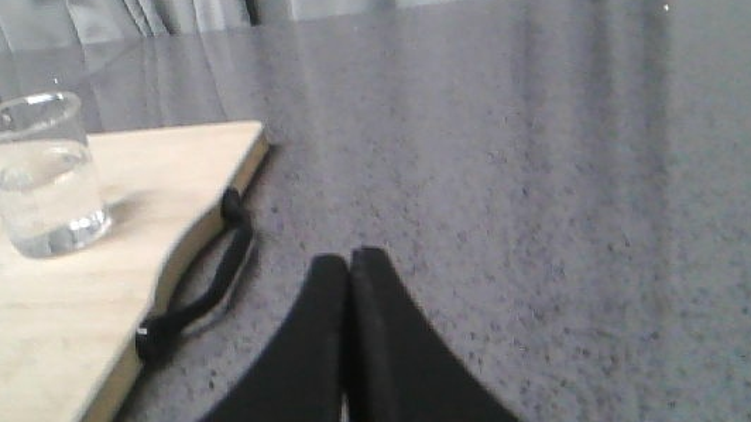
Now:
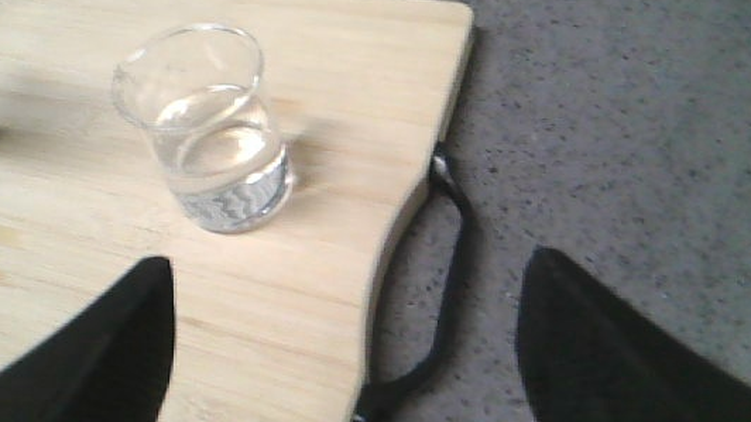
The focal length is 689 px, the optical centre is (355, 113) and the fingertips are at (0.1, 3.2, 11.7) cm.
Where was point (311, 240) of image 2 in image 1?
[118, 248]
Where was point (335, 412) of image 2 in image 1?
[124, 325]
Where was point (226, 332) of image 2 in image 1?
[42, 304]
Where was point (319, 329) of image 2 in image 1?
[118, 288]
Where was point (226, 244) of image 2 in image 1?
[48, 263]
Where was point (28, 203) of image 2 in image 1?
out of view
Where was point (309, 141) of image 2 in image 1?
[128, 202]
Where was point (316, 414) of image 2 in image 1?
[109, 328]
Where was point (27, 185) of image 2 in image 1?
out of view
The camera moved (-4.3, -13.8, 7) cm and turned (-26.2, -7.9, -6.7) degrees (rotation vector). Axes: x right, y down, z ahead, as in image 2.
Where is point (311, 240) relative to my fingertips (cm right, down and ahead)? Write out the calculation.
Same point in image 1: (118, 248)
Lens distortion: small
Corrected for the turn = (118, 248) rotated by (26.2, 7.9, 6.7) degrees = (222, -95)
Parallax in y = -95 - 240 = -335 px
Pixels from centre = -95 - 113 = -208 px
Depth = (focal length × move down - pixels from centre × move ahead) / parallax = (689 × (-13.8) - (-208) × 7) / (-335) = (-9508.2 - (-1456)) / (-335) = -8052.2 / (-335) = 24.0 cm
Right of the camera = (x - centre x) × depth / focal length = (311 - 355) × 24.0 / 689 = -1.5 cm
Down from the camera = (y - centre y) × depth / focal length = (240 - 113) × 24.0 / 689 = 4.4 cm
From the fingertips = (right, down, depth) - fingertips = (-1.5, 4.4, 24.0) - (0.1, 3.2, 11.7) = (-1.6, 1.2, 12.3) cm
Is that point where the fingertips would close? no
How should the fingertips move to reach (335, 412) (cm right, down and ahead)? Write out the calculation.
Same point in image 1: (124, 325)
Lens distortion: small
Corrected for the turn = (124, 325) rotated by (26.2, 7.9, 6.7) degrees = (228, -20)
Parallax in y = -20 - 412 = -432 px
Pixels from centre = -20 - 113 = -133 px
Depth = (focal length × move down - pixels from centre × move ahead) / parallax = (689 × (-13.8) - (-133) × 7) / (-432) = (-9508.2 - (-931)) / (-432) = -8577.2 / (-432) = 19.9 cm
Right of the camera = (x - centre x) × depth / focal length = (335 - 355) × 19.9 / 689 = -0.6 cm
Down from the camera = (y - centre y) × depth / focal length = (412 - 113) × 19.9 / 689 = 8.6 cm
From the fingertips = (right, down, depth) - fingertips = (-0.6, 8.6, 19.9) - (0.1, 3.2, 11.7) = (-0.7, 5.4, 8.2) cm
Is that point where the fingertips would close? no
